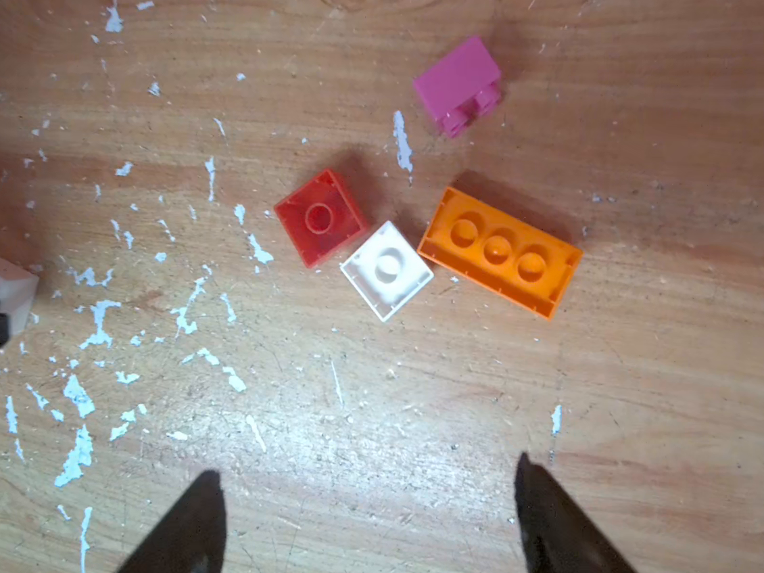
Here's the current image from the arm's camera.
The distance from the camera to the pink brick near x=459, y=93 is 19 cm.
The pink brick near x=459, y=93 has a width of 3 cm.
